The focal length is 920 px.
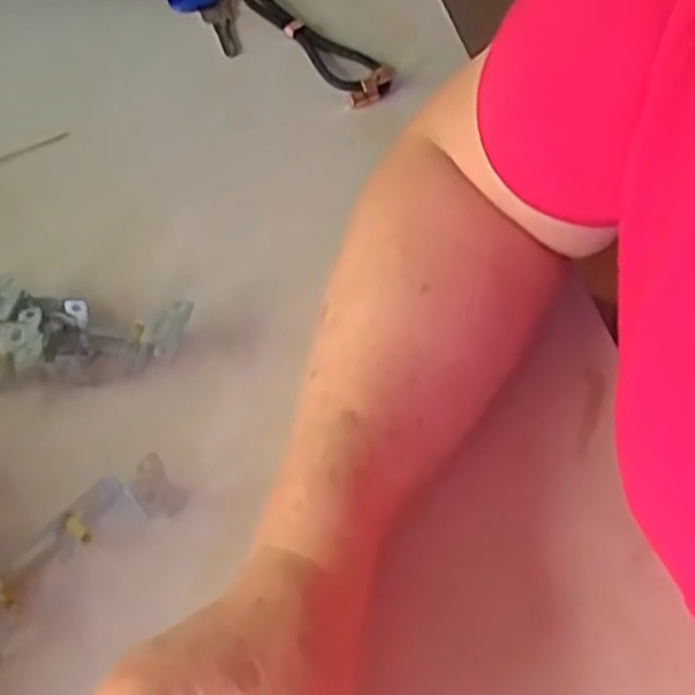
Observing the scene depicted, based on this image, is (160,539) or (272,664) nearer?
(272,664)

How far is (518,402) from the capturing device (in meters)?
0.43

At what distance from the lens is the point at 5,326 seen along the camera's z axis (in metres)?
0.45

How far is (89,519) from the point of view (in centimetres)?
40.5

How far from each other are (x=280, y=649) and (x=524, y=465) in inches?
6.32

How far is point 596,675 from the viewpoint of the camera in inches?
14.43

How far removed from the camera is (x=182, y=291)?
1.502 ft

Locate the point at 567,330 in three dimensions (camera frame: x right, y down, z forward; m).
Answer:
(0.107, -0.008, 0.449)

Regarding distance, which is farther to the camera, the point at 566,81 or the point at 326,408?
the point at 326,408

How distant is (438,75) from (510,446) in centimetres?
26.1

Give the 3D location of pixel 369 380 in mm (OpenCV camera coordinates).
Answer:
(9, 14, 376)

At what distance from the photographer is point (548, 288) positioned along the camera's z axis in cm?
43.4

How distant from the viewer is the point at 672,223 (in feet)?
0.94

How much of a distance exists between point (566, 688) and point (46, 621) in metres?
0.21

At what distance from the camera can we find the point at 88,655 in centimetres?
38.1

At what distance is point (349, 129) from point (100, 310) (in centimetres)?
19.2

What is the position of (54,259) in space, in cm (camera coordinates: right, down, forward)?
(-15.7, -4.7, 48.9)

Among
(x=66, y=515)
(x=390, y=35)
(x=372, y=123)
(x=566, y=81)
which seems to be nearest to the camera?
(x=566, y=81)

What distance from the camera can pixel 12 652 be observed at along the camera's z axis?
37.7 centimetres

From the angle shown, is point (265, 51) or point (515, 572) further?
point (265, 51)

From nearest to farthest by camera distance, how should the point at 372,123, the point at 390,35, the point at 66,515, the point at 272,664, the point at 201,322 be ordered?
the point at 272,664 → the point at 66,515 → the point at 201,322 → the point at 372,123 → the point at 390,35

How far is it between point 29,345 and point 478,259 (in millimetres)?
209

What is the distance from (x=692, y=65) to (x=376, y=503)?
193mm
